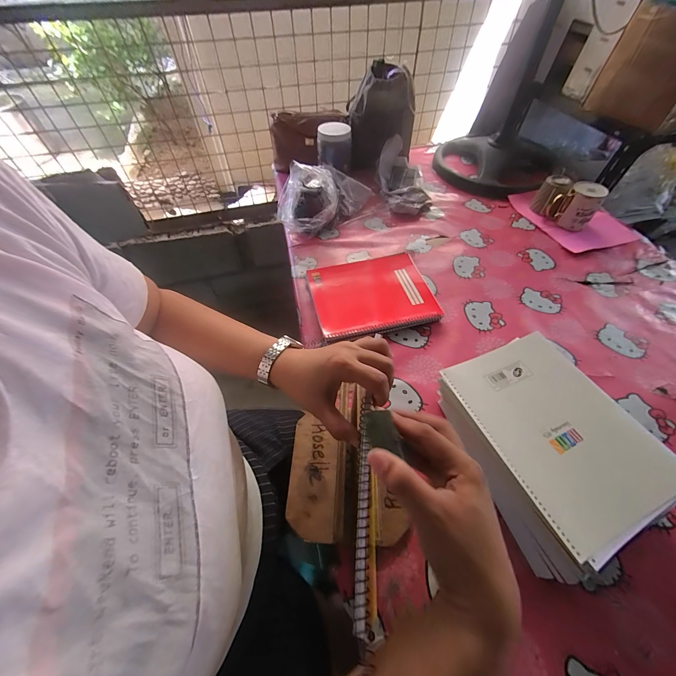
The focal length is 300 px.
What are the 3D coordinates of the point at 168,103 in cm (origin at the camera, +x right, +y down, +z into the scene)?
(-50.5, -69.8, 88.2)

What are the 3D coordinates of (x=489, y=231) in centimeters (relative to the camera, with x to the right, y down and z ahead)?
(40.9, -28.9, 80.2)

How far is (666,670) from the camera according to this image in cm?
32.3

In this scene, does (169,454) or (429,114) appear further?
(429,114)

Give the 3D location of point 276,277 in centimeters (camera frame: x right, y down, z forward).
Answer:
(-27.2, -26.7, 130.9)

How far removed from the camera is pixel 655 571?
14.66 inches

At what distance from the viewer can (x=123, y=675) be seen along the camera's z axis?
0.14 meters

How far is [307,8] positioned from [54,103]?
2.431 feet

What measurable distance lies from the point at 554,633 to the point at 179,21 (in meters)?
1.37

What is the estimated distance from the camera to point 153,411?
8.56 inches

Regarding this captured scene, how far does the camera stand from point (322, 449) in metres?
0.46

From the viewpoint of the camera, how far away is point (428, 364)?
1.839 ft

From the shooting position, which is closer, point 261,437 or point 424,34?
point 261,437

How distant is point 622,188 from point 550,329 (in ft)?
2.51

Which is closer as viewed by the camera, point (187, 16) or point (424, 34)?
point (187, 16)

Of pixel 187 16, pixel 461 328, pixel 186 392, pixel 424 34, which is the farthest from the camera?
pixel 424 34

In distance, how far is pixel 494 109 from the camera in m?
1.17

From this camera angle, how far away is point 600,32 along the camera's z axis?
815 mm

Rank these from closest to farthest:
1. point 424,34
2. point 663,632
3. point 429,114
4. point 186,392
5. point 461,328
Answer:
point 186,392
point 663,632
point 461,328
point 424,34
point 429,114

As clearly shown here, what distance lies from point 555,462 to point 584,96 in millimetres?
1114

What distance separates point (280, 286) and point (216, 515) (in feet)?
3.77

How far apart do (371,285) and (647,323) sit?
0.57 metres

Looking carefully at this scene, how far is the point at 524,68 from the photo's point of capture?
98.9 cm
